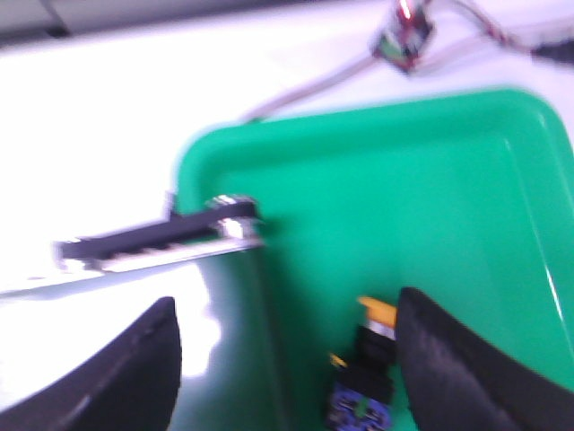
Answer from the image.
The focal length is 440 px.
**quick one: wrist camera frame, up or down for the fingers to point at the green tray at x=359, y=125**
up

**Need the left-right offset of the small connector at x=404, y=36 wrt the fingertips. (Unit: cm) Just the number. Use signs: + is right.**
8.5

**How far away along the pointing direction is the green tray at x=359, y=125 from the gripper fingertips? (Unit: cm) Just the number.**
19.5

**Which way must you shift to be aligned with the button at x=367, y=382: left or right?**
right

**what's the forward distance to the button at x=367, y=382 from the fingertips along the tool axis
(Unit: cm) Just the number.**
10.6

**how far left-right is the green tray at x=359, y=125 relative to the hand
(Unit: cm) Just the number. Use signs: + is right.**
4.5

**Give the up/down error between the gripper's forward axis and the button at x=367, y=382, measured in the wrist camera view. (Unit: cm) Just the number. Positive means up.**
-11.4

